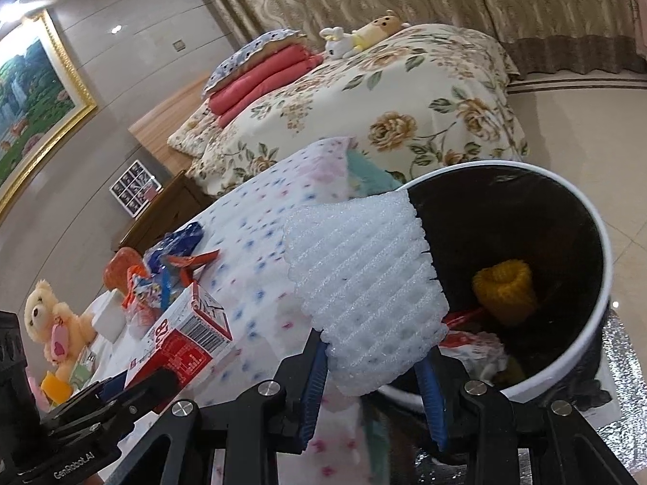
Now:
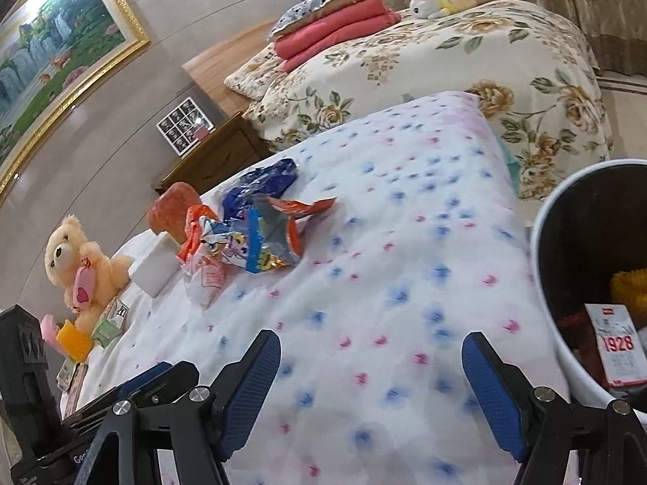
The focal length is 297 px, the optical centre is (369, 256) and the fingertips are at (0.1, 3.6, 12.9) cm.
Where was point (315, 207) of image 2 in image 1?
[200, 259]
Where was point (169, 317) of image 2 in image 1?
[122, 354]
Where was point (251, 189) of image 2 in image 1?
[167, 250]
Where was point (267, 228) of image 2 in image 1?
[174, 279]
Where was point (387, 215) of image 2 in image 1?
[242, 259]
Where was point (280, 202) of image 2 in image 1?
[181, 259]
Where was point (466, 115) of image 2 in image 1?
[318, 163]
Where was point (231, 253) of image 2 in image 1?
[152, 299]
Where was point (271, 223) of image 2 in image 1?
[177, 275]
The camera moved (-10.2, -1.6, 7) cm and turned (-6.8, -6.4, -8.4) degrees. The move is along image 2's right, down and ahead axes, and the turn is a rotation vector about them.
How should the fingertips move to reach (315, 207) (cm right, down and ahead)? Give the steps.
Match in image 1: (200, 259)
Lens distortion: too large to triangulate
Depth ≈ 24.3 cm
Right of the camera = (x − centre x) × depth / focal length = (315 − 369) × 24.3 / 297 = -4.4 cm
Down from the camera = (y − centre y) × depth / focal length = (207 − 256) × 24.3 / 297 = -4.0 cm
From the fingertips = (right, down, depth) − fingertips = (-4.4, -4.0, 24.3) − (0.1, 3.6, 12.9) = (-4.5, -7.6, 11.4) cm
Between the fingers? no
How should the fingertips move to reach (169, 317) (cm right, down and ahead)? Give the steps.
Match in image 1: (122, 354)
Lens distortion: too large to triangulate
Depth ≈ 26.4 cm
Right of the camera ≈ -21.7 cm
Down from the camera ≈ 6.7 cm
From the fingertips = (right, down, depth) − fingertips = (-21.7, 6.7, 26.4) − (0.1, 3.6, 12.9) = (-21.8, 3.1, 13.5) cm
Between the fingers? no
